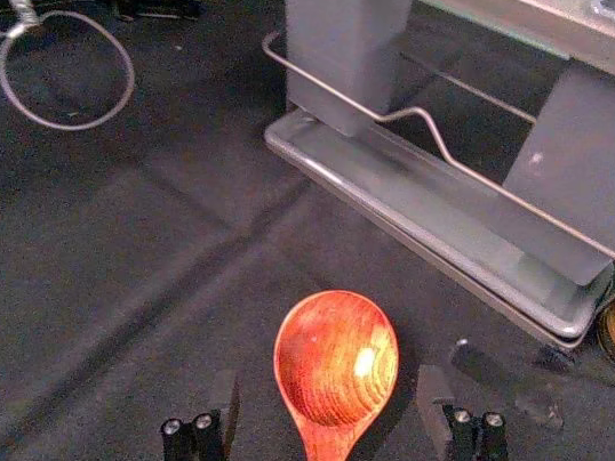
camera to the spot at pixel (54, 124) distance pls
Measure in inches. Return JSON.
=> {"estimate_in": 13.8}
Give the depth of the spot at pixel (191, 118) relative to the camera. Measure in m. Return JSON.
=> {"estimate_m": 0.364}
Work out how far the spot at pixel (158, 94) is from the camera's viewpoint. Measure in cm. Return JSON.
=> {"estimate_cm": 38.1}
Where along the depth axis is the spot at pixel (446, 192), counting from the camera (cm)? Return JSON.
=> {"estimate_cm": 31.0}
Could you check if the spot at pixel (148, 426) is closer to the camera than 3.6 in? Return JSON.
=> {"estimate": false}
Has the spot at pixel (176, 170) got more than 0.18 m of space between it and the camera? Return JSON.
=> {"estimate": true}
